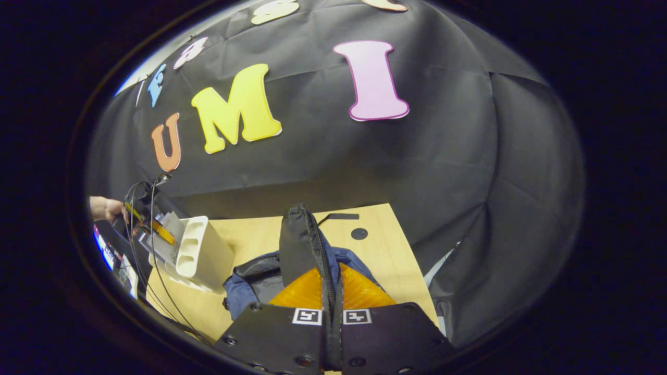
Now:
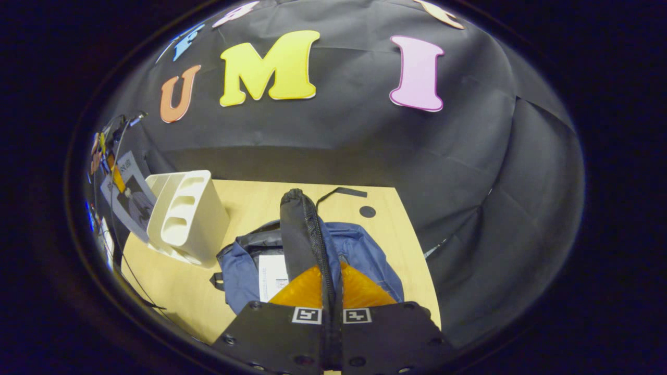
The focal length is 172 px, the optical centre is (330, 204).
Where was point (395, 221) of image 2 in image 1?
[388, 238]
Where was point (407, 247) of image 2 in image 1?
[401, 265]
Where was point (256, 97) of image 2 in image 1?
[233, 141]
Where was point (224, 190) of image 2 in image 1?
[228, 229]
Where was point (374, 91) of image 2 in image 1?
[334, 112]
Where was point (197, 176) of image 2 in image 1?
[198, 221]
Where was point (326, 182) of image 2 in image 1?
[319, 209]
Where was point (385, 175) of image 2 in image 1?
[377, 192]
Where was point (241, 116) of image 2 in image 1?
[225, 161]
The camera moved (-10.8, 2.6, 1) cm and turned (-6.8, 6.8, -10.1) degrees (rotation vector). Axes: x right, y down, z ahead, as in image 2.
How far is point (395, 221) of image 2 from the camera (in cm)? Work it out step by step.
Same point in image 1: (388, 238)
Lens distortion: too large to triangulate
Depth by eye: about 52.8 cm
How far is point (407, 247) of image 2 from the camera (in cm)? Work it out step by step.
Same point in image 1: (401, 265)
Lens distortion: too large to triangulate
Depth by eye: about 44.4 cm
